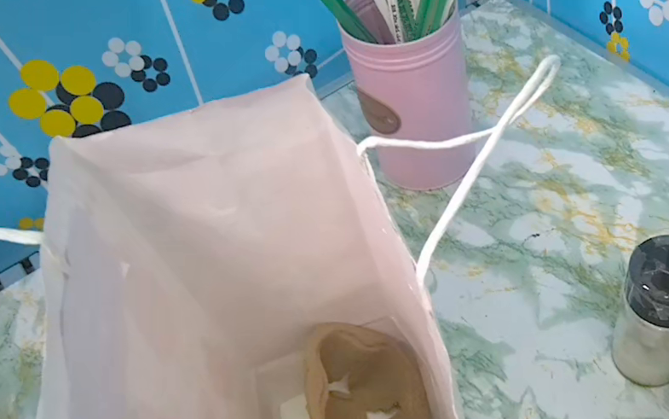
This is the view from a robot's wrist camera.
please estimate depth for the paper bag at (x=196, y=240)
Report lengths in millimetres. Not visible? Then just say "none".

around 362 mm

